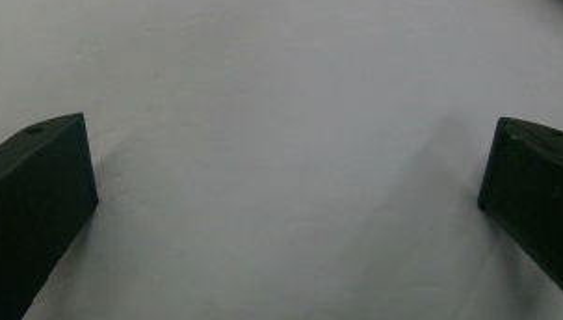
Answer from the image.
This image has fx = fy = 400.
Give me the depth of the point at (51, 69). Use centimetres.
10.5 centimetres
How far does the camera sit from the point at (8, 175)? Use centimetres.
6.0 centimetres
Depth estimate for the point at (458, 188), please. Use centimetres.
10.2 centimetres
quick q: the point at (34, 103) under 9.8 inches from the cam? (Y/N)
Y
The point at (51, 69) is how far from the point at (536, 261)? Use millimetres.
121 millimetres
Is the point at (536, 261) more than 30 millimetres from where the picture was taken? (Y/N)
Y
